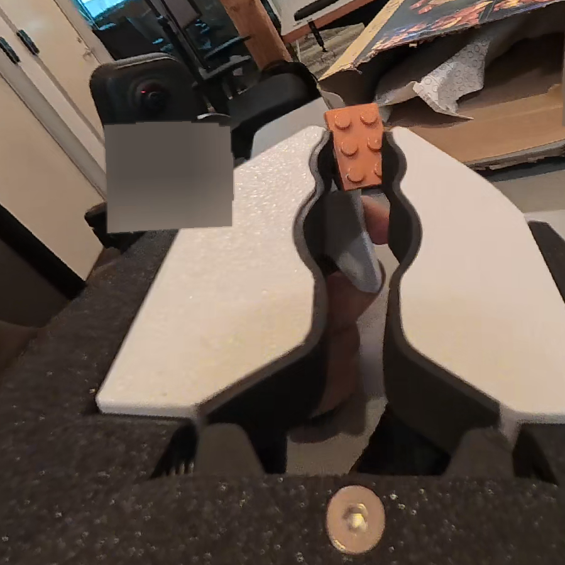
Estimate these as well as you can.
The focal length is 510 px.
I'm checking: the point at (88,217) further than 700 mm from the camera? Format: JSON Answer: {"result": false}
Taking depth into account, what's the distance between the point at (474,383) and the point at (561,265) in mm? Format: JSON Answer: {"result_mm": 30}
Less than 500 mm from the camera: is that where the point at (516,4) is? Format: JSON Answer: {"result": true}
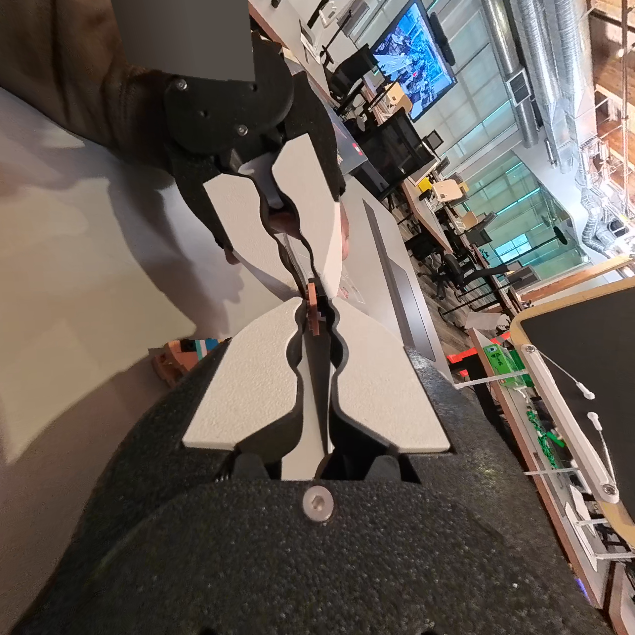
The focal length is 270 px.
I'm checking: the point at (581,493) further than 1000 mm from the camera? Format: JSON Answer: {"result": true}
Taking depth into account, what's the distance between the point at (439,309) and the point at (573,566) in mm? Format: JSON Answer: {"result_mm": 3171}
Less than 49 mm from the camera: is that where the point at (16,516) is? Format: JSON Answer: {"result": false}
